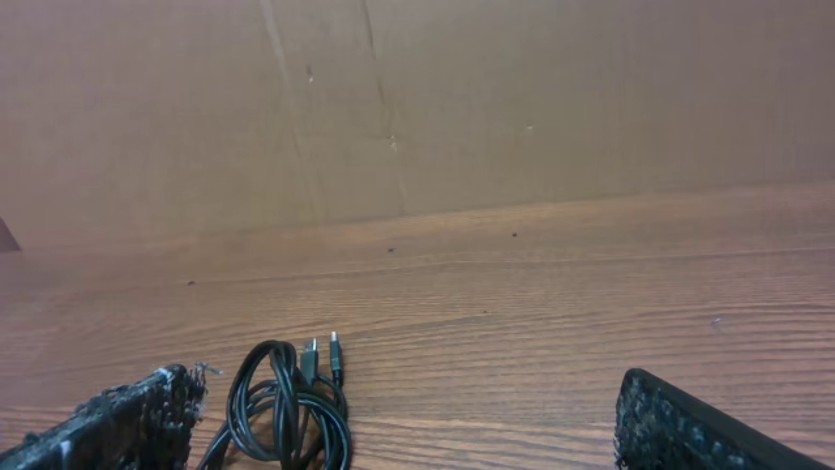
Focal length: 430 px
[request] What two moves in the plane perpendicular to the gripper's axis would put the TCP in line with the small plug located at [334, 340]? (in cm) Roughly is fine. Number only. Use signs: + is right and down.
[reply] [-7, 18]
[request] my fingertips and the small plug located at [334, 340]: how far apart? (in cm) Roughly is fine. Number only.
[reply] 31
